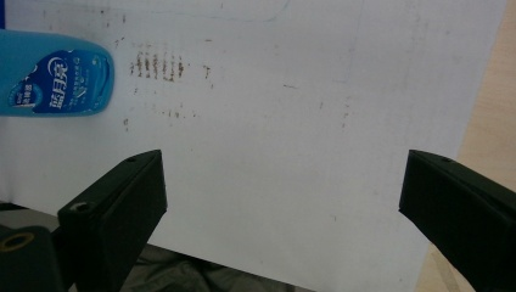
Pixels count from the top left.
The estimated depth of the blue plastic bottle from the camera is 24.6 centimetres.
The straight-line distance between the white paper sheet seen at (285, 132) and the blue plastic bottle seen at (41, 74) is 24.5 centimetres.
